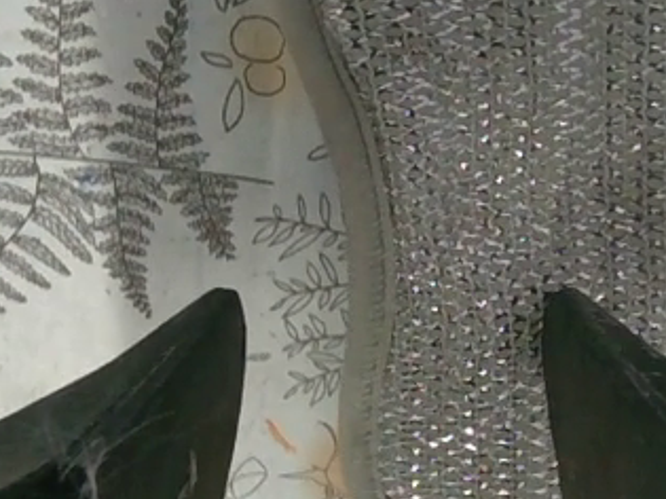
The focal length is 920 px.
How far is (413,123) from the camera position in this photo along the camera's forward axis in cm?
14.3

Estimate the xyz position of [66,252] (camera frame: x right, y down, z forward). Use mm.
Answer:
(-47, 0, 166)

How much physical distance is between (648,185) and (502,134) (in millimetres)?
25

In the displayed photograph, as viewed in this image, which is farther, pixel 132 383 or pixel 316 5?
pixel 316 5

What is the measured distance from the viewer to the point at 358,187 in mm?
154

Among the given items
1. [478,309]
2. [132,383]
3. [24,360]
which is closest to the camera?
[132,383]

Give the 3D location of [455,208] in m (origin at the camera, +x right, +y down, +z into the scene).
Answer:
(0.020, -0.007, 0.148)

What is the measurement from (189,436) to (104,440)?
26 millimetres

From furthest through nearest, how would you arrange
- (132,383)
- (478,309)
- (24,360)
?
(24,360), (478,309), (132,383)

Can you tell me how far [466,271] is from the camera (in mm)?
152

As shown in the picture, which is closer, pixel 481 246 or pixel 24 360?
pixel 481 246

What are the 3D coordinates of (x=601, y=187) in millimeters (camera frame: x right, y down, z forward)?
(43, -10, 143)

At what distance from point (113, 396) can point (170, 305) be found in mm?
69

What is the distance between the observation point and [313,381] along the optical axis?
0.17 metres

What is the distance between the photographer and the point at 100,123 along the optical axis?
156 mm

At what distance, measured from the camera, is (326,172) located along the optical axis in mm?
157

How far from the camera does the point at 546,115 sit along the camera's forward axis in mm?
139

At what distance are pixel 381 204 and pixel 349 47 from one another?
2.7cm

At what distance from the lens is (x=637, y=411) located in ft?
0.30

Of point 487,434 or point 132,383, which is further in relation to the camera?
point 487,434

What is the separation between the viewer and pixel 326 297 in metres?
0.17

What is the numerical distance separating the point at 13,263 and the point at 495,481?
0.10 m

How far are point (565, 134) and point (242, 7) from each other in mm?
56
